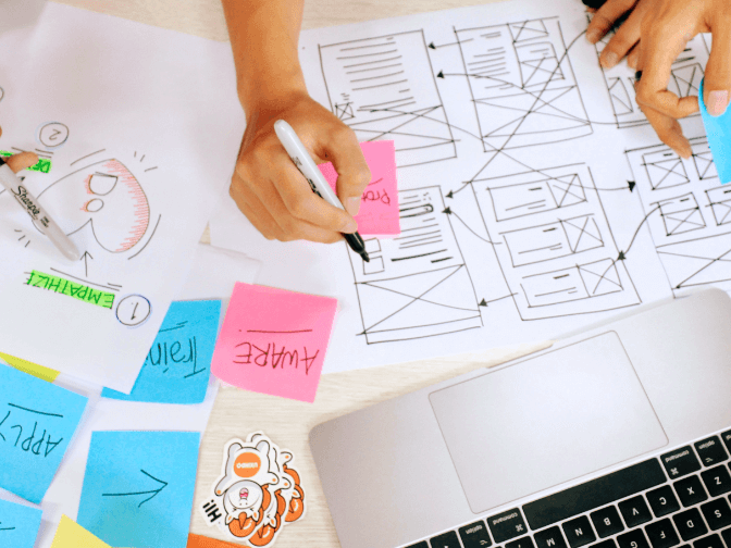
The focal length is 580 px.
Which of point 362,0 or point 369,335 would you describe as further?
point 362,0

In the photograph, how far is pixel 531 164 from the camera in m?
0.59

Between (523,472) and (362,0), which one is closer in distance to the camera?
(523,472)

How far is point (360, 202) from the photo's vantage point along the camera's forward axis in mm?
548

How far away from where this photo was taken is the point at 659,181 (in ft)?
1.92

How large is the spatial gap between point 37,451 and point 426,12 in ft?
1.94

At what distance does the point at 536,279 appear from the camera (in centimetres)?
55

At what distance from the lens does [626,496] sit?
481 mm

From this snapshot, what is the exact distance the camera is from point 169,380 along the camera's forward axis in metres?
0.52

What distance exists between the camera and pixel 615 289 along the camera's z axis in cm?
55

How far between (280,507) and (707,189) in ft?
1.68

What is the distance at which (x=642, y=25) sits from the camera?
0.60m

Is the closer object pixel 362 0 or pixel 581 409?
pixel 581 409

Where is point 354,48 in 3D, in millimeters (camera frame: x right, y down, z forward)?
(-13, -248, 636)

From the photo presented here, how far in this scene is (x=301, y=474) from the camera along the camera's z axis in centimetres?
50

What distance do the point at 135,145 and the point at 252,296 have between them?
0.69 feet

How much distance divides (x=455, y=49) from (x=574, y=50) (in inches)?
5.2

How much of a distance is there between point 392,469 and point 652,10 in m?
0.53

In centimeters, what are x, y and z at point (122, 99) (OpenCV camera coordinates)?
(-26, -19, 62)

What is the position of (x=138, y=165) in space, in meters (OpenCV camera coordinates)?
(-0.23, -0.11, 0.59)

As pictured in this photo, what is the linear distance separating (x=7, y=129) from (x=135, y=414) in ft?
1.11
